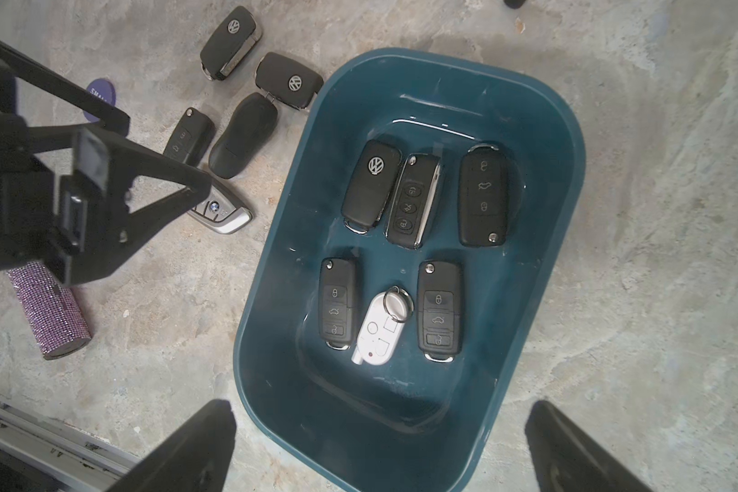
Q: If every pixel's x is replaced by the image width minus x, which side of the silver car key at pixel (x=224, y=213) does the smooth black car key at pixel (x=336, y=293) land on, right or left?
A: Left
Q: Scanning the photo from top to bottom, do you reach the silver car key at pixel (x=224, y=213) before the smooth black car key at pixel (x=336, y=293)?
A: Yes
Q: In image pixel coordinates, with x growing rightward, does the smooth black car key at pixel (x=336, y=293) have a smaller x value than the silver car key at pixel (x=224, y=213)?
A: No
